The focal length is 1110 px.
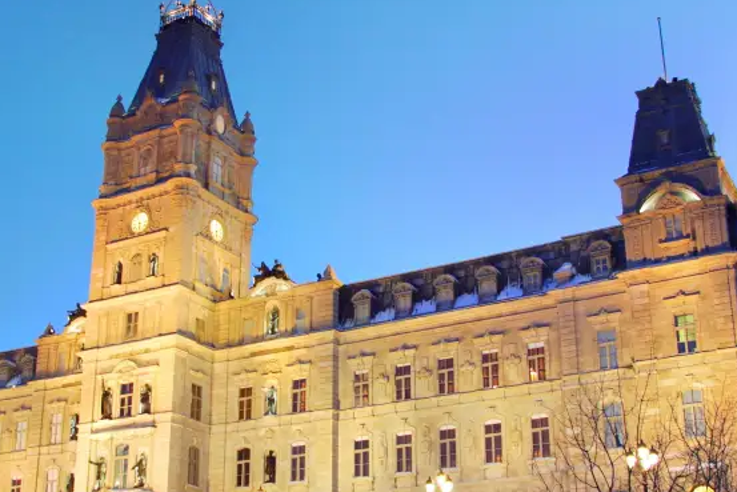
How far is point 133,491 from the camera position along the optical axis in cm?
5611

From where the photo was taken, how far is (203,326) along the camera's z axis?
61728mm

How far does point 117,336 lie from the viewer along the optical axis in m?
61.4

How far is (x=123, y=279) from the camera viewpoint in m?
62.5

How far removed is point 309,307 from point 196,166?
11.1 m

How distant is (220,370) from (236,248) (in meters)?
8.24

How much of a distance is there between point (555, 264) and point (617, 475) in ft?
37.5

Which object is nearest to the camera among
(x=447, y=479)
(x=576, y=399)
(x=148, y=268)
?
(x=447, y=479)

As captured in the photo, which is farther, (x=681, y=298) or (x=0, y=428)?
(x=0, y=428)

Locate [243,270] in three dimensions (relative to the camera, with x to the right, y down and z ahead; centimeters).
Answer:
(-746, 143, 6612)

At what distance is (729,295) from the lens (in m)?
47.9

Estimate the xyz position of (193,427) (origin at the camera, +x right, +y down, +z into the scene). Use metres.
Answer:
(-9.28, 9.63, 59.02)

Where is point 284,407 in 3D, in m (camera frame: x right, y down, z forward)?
(-4.42, 8.48, 58.56)

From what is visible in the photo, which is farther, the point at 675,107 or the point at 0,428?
the point at 0,428

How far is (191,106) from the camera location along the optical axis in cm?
6422

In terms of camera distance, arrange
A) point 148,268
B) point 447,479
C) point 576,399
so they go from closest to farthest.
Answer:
point 447,479, point 576,399, point 148,268

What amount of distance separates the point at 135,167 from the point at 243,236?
299 inches

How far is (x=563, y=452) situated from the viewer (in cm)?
4957

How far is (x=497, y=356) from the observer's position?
53.9 meters

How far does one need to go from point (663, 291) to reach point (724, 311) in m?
2.83

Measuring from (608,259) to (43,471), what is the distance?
3705cm

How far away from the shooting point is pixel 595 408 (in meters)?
42.3
